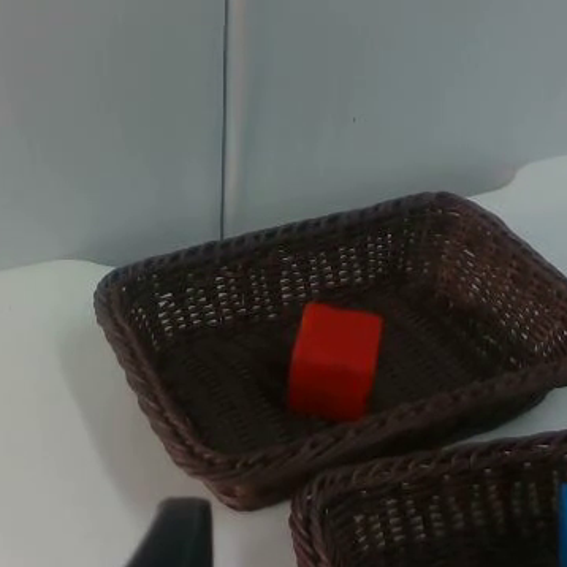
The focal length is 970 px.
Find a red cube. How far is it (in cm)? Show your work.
Location: (333, 361)
Edge pixels: (323, 416), (344, 309)
Apparent size = √((344 - 323)² + (416 - 309)²) = 109 px
True size ≈ 6.7 cm
Depth = focal length · true size / apparent size = 970 · 6.7 / 109 = 59.6 cm
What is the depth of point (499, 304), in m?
0.66
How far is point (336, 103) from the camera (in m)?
0.75
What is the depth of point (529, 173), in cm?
86.1
